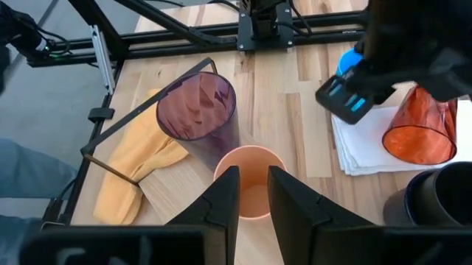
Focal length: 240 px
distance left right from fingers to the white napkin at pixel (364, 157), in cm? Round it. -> 21 centimeters right or so.
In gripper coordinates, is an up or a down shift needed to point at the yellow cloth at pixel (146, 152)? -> You'd move down.
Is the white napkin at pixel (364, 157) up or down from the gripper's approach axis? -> Move down.
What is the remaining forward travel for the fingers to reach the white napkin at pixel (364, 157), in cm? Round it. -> About 26 centimeters.
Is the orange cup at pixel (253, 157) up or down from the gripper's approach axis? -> It's down.
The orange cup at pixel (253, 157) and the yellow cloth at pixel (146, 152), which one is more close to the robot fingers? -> That's the orange cup.
